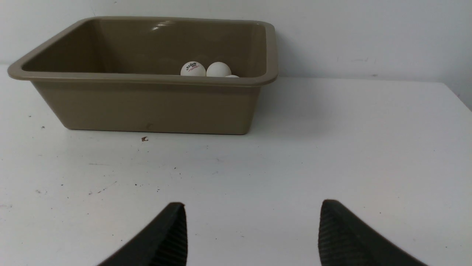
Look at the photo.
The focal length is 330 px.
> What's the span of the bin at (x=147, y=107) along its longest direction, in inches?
11.7 inches
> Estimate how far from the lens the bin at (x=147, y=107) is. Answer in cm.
39.4 centimeters
